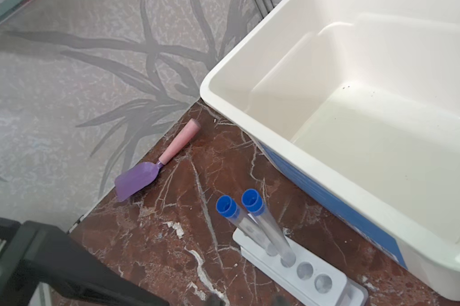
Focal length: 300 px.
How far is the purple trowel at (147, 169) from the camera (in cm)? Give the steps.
Physical size ≈ 19.8 cm
Edge pixels: (116, 194), (199, 128)
Size in the image = √((199 - 116)² + (194 - 128)²) = 106 px
Depth = focal length × physical size / size in the image = 300 × 19.8 / 106 = 56.0 cm
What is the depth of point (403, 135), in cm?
39.9
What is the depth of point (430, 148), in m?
0.371
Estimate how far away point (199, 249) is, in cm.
45.0
